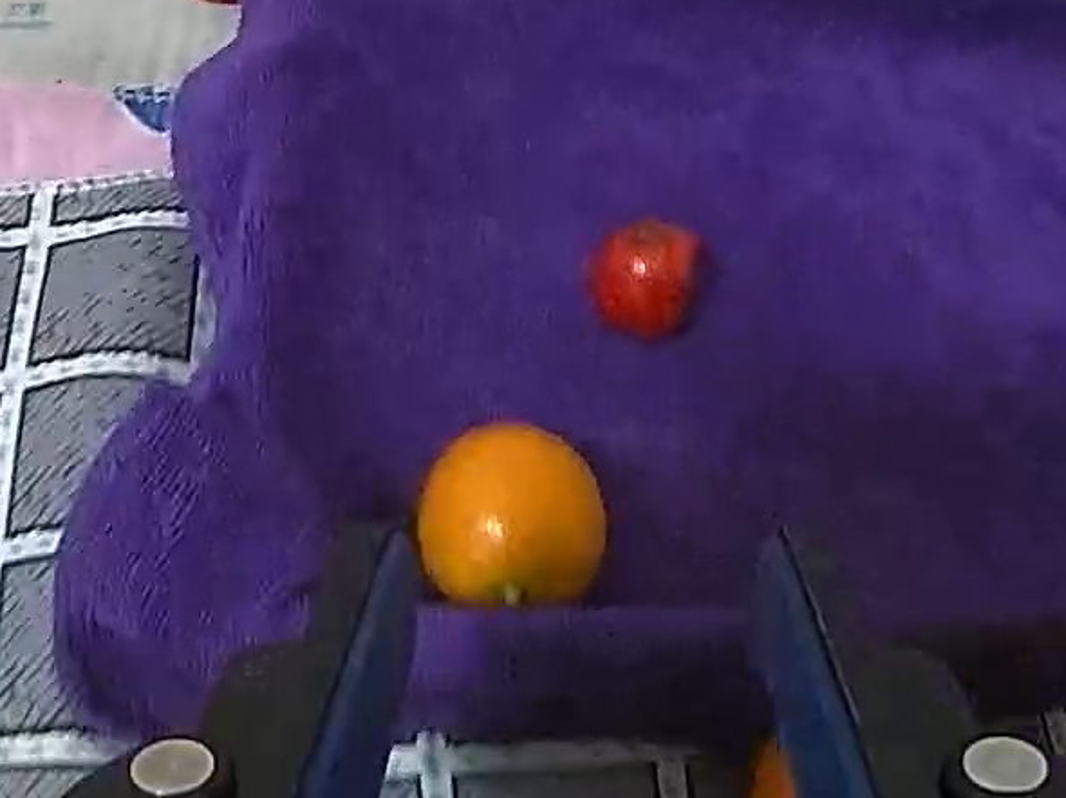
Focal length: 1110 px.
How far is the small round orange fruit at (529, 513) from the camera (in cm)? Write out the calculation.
Real span ~ 3.1 cm
Opposite edges: (416, 513), (604, 513)
Apparent span = 604 - 416 = 188 px
Distance = focal length * real span / apparent span = 1110 * 3.1 / 188 = 18.3 cm
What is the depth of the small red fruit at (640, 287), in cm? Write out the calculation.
Real span ~ 2.4 cm
Opposite edges: (633, 335), (650, 221)
Apparent span = sqrt((650 - 633)**2 + (335 - 221)**2) = 115 px
Distance = focal length * real span / apparent span = 1110 * 2.4 / 115 = 23.2 cm
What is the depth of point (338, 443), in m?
0.187
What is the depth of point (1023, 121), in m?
0.319
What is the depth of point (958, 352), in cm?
25.9
